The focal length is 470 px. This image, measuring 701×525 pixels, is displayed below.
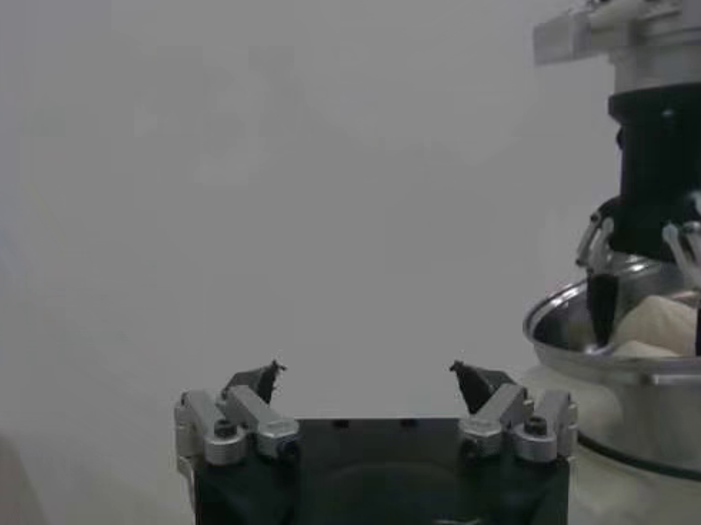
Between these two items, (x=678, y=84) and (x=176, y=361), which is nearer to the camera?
(x=678, y=84)

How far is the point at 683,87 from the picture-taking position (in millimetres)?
285

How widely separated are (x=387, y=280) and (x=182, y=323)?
0.27 m

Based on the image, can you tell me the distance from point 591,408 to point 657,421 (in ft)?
0.13

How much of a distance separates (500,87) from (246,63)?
0.31m

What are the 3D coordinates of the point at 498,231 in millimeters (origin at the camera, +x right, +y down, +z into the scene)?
(185, -38, 589)

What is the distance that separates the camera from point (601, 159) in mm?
579

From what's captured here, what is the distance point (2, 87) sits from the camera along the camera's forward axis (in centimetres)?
55.5

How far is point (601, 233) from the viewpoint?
345mm

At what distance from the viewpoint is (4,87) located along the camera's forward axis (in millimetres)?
555

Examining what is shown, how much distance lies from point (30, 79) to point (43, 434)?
1.493ft

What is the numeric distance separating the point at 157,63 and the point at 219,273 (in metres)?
0.26

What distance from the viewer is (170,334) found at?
1.969 feet

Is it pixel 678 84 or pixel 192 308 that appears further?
pixel 192 308

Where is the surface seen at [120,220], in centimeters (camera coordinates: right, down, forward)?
(-28.8, -5.3, 58.1)

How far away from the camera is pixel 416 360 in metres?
0.61

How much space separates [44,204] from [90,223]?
2.39 inches

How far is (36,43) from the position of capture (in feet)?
1.80

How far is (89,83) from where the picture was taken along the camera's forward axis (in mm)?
558

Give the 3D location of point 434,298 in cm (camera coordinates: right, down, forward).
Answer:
(10.7, 4.6, 60.0)

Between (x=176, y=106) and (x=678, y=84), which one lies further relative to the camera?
(x=176, y=106)
